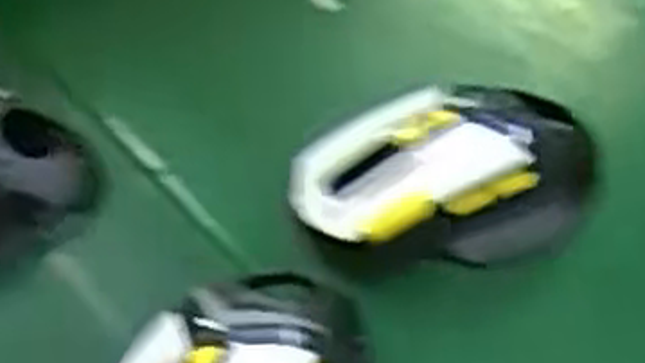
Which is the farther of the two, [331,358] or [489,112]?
[489,112]

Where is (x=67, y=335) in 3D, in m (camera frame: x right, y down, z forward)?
(-0.094, 0.056, 0.492)

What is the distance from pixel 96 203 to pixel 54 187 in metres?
0.017

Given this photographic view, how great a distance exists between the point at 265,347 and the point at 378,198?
8.6 cm

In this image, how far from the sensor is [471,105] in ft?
1.646

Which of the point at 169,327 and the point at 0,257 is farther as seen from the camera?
the point at 0,257

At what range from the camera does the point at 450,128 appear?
49.1 centimetres

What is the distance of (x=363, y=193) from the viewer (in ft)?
1.600

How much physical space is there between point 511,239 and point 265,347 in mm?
121

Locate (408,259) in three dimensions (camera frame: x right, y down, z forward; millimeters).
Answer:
(32, 29, 494)

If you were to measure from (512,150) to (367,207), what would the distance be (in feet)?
0.188

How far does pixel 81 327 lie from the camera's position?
0.494 meters

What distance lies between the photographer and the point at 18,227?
0.500 meters

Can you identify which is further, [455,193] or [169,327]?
[455,193]

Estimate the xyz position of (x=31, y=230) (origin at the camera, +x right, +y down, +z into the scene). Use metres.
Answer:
(-0.109, 0.018, 0.502)

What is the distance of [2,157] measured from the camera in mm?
498

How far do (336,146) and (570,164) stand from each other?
0.088 metres

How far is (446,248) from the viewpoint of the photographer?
19.21 inches

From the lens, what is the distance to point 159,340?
1.410 feet

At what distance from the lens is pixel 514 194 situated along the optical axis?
489 mm

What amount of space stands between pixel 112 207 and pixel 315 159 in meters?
0.080
